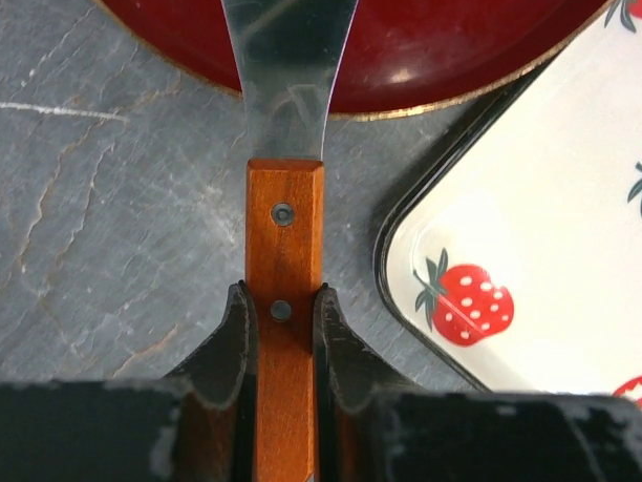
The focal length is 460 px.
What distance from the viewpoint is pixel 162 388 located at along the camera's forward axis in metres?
0.033

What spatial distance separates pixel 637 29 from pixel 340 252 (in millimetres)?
182

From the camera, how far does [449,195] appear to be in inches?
9.55

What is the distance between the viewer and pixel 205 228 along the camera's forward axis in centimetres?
24.1

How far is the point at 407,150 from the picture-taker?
0.238m

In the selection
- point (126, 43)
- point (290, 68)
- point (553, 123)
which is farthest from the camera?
point (553, 123)

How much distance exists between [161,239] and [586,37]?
23.8cm

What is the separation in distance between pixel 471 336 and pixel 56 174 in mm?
242

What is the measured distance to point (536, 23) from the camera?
223 mm

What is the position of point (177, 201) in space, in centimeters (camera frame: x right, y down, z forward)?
(-7.6, -2.1, 23.6)

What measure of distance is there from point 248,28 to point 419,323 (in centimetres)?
17.7

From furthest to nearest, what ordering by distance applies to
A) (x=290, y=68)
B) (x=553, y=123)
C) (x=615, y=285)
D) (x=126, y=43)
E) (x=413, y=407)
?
(x=615, y=285)
(x=553, y=123)
(x=126, y=43)
(x=290, y=68)
(x=413, y=407)

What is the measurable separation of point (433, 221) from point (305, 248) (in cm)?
13.1

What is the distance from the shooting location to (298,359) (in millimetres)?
87

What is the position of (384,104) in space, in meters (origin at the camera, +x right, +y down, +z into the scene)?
(0.029, -0.063, 0.210)

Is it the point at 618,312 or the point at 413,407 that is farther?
the point at 618,312

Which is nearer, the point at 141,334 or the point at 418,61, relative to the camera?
the point at 418,61

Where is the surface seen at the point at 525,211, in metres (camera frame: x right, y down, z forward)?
(0.109, -0.016, 0.248)

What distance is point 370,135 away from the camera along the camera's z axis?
0.770ft

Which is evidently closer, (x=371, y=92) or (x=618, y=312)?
(x=371, y=92)

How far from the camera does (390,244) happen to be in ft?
0.765

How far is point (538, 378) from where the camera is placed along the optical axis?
0.275m

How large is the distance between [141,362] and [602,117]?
28.3 cm
